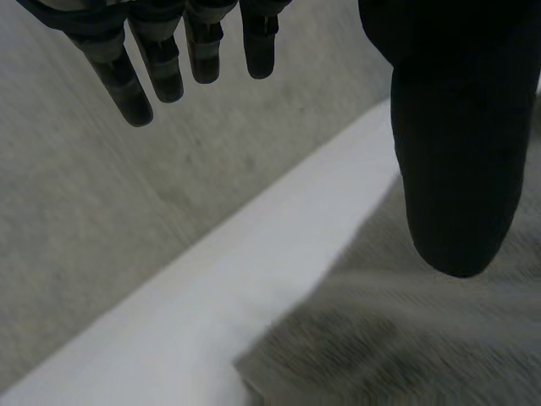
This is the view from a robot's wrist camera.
Say the depth of pixel x=370, y=115. I need it in cm. Just the number. Answer: 89.6
Say the depth of pixel x=59, y=377. I need it in cm. Just the number. Answer: 47.1
Say the depth of pixel x=272, y=190. I need it in cm. Just the number. Answer: 73.5
Say the depth of pixel x=157, y=203. I need it in cm. Just the number. Answer: 64.2
Say the depth of pixel x=52, y=58. I need it in cm. Just the number. Answer: 56.4
Say the depth of pixel x=95, y=225. I need it in cm. Just the number. Answer: 58.8
Where along the depth axis is pixel x=150, y=289, counting from the camera in cm? Just the number. Answer: 58.4
